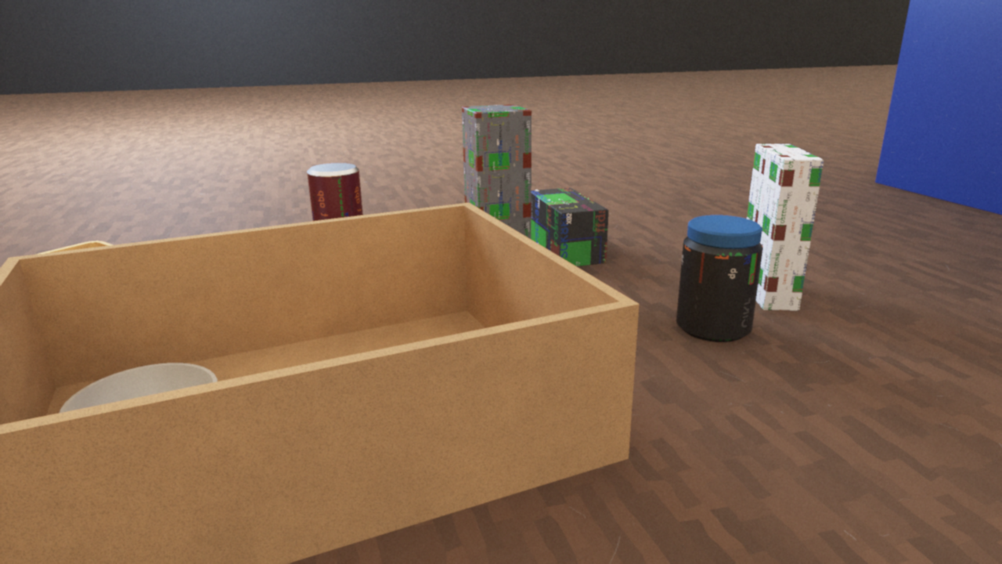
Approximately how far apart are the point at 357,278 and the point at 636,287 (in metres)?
0.331

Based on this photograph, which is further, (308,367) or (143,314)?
(143,314)

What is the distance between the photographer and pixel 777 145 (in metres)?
0.737

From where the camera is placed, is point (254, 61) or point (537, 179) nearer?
point (537, 179)

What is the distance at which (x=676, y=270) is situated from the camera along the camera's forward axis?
0.836 metres

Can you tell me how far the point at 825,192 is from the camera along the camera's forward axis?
1.218m

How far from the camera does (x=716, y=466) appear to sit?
464 mm

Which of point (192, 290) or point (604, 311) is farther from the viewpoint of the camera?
point (192, 290)

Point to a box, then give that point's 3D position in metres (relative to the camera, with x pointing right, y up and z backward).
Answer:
[570,225], at (0.087, 0.070, -0.832)

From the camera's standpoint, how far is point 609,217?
3.523ft

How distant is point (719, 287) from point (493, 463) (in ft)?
1.010

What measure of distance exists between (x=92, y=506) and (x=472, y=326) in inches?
15.69

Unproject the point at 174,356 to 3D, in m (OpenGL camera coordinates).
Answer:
(-0.299, -0.068, -0.605)

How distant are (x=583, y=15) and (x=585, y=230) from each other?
3681 millimetres

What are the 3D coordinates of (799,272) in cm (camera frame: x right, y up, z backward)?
(31.6, 1.0, -69.9)

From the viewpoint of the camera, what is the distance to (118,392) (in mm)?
526

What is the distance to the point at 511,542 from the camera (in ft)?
1.304

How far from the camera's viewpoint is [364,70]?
3.856 meters
